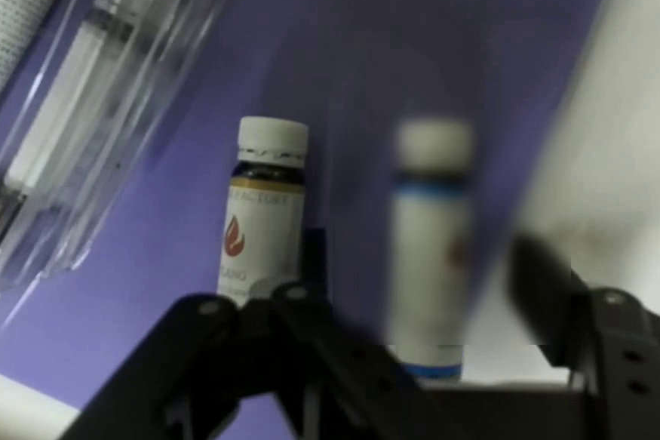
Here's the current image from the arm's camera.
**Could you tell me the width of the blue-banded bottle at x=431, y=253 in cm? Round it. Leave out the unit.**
2

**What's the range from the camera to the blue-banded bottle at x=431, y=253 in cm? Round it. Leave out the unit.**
16

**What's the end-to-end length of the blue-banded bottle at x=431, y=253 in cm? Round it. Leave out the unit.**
7

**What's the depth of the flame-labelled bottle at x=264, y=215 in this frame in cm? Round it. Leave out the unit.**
16

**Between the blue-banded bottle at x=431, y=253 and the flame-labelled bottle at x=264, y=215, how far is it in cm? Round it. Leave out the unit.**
5

